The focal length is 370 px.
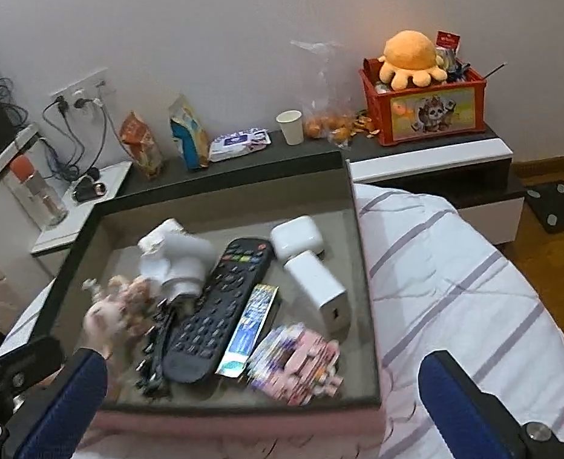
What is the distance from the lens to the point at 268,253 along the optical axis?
1.077 ft

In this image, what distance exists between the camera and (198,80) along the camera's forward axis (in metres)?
1.087

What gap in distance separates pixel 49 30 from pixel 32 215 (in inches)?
24.82

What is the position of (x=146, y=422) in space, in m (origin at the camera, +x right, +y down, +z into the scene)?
(-0.088, 0.125, 0.208)

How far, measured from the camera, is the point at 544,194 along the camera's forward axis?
1.220m

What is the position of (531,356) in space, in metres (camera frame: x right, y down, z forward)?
(0.175, 0.085, 0.206)

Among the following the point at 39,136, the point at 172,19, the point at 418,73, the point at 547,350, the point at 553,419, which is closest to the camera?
the point at 553,419

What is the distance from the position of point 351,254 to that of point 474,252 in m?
0.107

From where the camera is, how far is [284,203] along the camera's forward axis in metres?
0.374

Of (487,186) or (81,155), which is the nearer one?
(487,186)

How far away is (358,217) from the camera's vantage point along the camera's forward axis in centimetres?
26.9

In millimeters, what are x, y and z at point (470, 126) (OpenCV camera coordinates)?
(543, -298, 949)

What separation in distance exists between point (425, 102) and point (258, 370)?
896 mm

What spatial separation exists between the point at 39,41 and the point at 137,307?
3.810 feet

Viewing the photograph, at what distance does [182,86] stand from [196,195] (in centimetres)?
86.4

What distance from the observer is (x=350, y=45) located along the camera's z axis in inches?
40.08

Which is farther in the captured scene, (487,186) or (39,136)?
(39,136)

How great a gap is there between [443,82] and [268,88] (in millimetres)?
529

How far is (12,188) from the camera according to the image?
3.205 ft

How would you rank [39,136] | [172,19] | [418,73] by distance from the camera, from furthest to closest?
[39,136], [172,19], [418,73]

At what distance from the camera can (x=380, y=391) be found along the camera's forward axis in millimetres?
173

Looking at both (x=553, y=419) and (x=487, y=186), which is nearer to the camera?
(x=553, y=419)

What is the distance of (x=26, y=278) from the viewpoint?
3.234 feet
